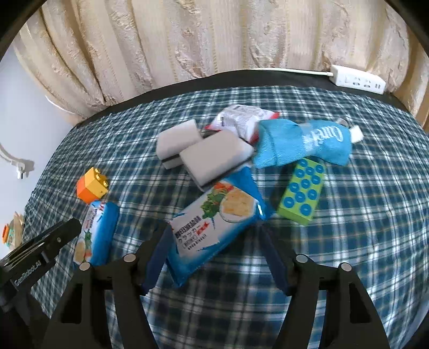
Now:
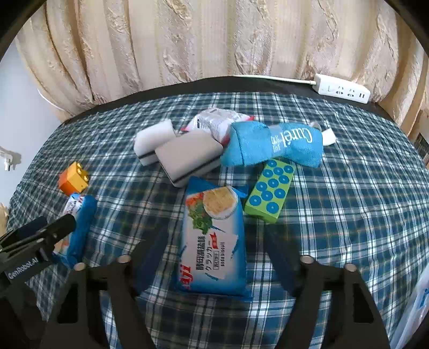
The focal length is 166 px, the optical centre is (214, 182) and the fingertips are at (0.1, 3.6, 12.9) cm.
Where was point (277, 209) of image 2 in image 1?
[310, 210]
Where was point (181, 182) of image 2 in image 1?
[210, 186]
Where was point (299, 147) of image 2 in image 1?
[330, 146]
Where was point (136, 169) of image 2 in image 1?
[160, 172]
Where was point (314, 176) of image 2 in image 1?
[342, 174]
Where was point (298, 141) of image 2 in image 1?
[329, 140]
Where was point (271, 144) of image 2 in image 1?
[303, 144]
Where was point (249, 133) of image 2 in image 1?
[280, 132]
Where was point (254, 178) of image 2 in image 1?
[284, 178]
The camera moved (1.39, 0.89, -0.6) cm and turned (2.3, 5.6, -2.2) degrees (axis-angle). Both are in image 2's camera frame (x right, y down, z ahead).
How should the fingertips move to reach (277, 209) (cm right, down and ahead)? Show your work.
Match in image 1: (310, 210)
Lens distortion: too large to triangulate
Depth by eye ≈ 12.3 cm
Right of the camera ≈ 4.9 cm
Down from the camera ≈ 2.1 cm
Offset = (right, down, depth) − fingertips = (4.9, 2.1, 12.3) − (0.1, 3.6, 12.9) = (4.8, -1.5, -0.6) cm
If I closed now, would that point be between the fingertips? maybe
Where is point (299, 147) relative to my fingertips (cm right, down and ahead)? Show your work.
Match in image 1: (330, 146)
Lens distortion: too large to triangulate
Depth by eye ≈ 13.5 cm
Right of the camera ≈ 7.7 cm
Down from the camera ≈ -3.2 cm
Offset = (right, down, depth) − fingertips = (7.7, -3.2, 13.5) − (0.1, 3.6, 12.9) = (7.6, -6.8, 0.6) cm
If I closed now, would that point be between the fingertips? no
